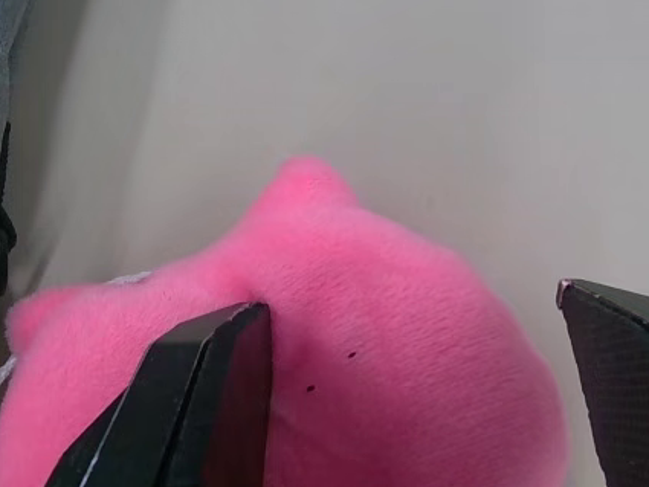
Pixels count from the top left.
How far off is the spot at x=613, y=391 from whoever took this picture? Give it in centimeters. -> ~8.1 cm
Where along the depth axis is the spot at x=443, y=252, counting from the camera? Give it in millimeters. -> ~107 mm
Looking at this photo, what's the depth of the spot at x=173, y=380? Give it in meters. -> ~0.069 m
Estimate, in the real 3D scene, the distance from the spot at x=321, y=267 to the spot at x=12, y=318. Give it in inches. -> ~2.8 in
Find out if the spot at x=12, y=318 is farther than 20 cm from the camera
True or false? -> false
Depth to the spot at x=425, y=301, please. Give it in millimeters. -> ~99 mm
